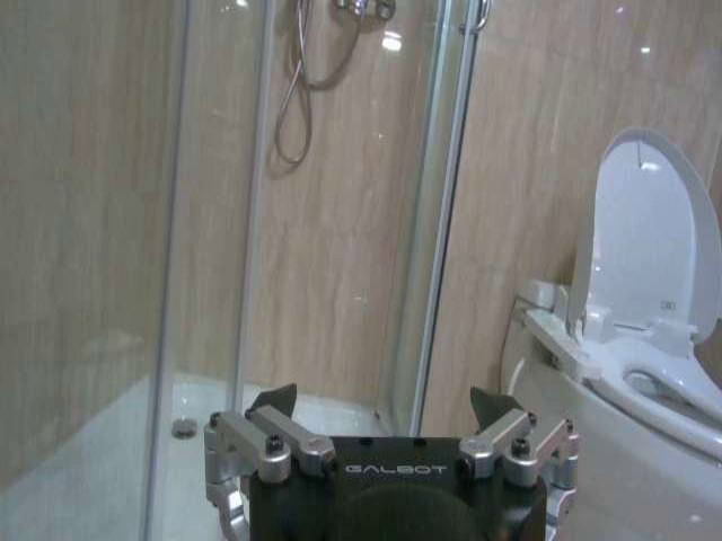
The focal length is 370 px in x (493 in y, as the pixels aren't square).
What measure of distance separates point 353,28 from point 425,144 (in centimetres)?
38.0

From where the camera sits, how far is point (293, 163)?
48.88 inches

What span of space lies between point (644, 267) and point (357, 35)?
3.458 feet

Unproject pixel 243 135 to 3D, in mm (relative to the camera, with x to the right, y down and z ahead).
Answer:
(-170, -139, 494)

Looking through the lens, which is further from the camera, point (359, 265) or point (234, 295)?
point (359, 265)

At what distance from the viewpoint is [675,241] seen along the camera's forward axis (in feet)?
3.656

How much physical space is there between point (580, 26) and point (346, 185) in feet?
3.092

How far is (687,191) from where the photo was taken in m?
1.127

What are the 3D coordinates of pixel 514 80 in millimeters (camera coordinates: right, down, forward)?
(518, -515, 1310)

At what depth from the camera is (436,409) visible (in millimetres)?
1369

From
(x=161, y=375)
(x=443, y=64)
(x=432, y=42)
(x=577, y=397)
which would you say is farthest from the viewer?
(x=432, y=42)

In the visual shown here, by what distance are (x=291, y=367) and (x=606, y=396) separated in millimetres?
941

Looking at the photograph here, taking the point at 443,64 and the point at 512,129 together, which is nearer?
the point at 443,64

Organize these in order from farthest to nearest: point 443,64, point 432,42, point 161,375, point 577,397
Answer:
point 432,42 > point 443,64 > point 577,397 > point 161,375

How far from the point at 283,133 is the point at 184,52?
76.2cm

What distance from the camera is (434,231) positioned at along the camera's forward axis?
0.910m

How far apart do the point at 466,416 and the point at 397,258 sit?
1.699ft

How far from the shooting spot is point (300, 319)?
1.284 m

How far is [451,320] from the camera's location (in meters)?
1.347

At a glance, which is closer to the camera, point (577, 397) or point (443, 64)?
point (577, 397)

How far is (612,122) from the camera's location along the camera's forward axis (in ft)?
4.461

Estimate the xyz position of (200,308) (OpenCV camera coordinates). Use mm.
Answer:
(-226, 35, 490)

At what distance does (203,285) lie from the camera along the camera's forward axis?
0.488 m
